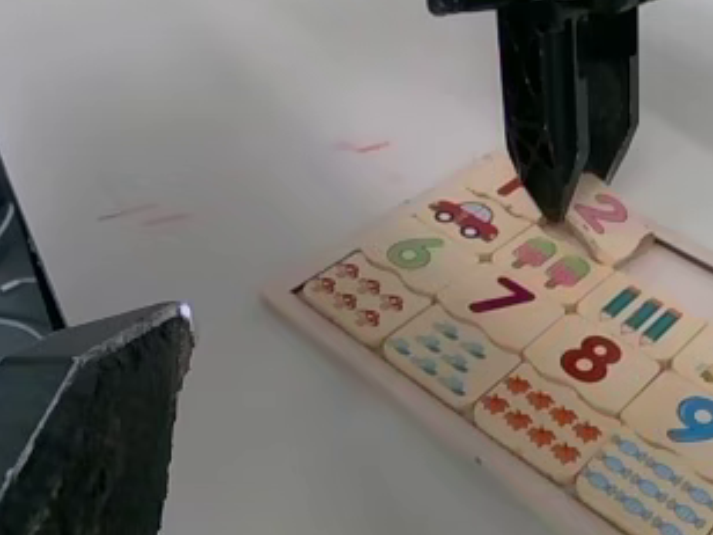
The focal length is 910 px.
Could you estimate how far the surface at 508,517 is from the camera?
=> Depth: 236 mm.
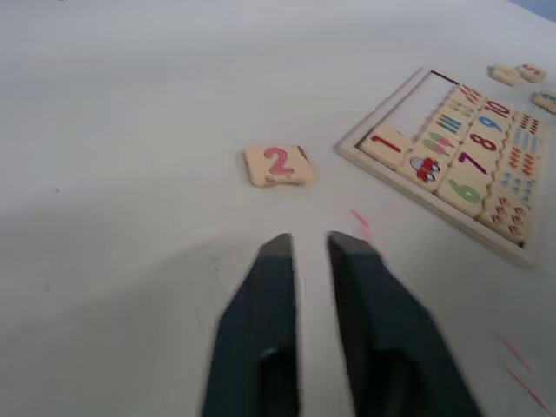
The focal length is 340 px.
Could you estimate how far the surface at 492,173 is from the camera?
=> Depth: 232 mm.
